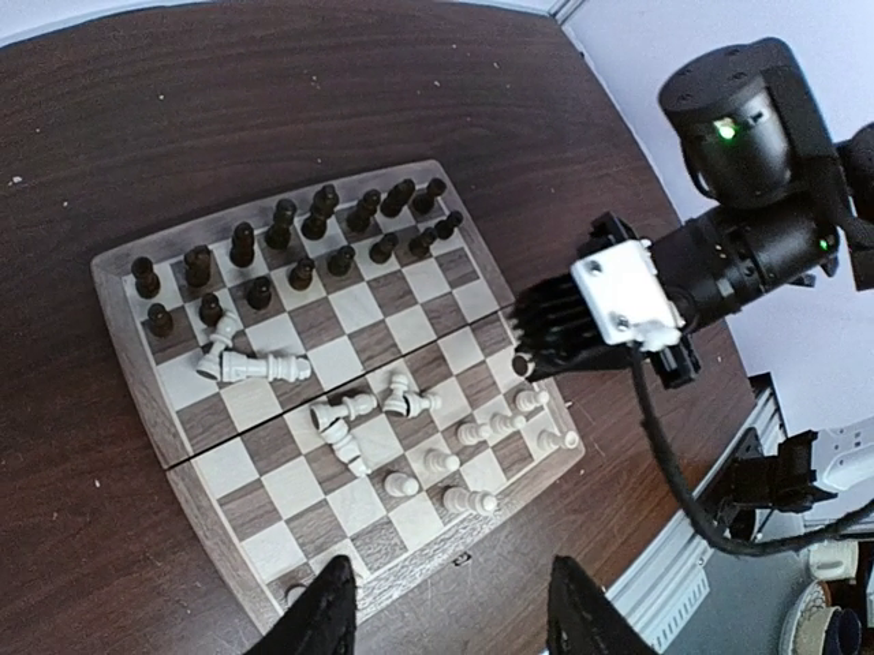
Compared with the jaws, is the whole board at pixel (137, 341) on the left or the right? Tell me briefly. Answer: Left for the whole board at pixel (137, 341).
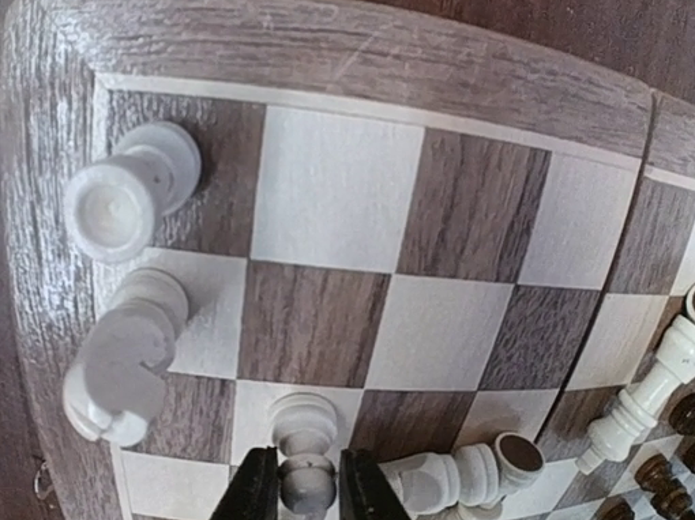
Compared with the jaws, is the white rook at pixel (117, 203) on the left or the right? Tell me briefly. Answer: Left for the white rook at pixel (117, 203).
